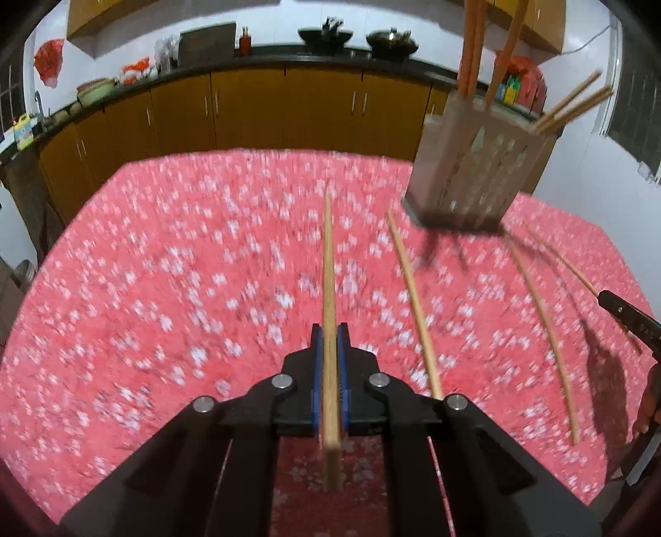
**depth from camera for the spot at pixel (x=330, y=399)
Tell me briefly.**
Close to 9.1cm.

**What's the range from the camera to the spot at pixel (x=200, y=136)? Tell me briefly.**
Looks like 113.3cm.

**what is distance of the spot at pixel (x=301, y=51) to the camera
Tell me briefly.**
About 112.1cm.

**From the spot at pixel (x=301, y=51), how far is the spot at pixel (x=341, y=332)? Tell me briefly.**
That's roughly 170.4cm.

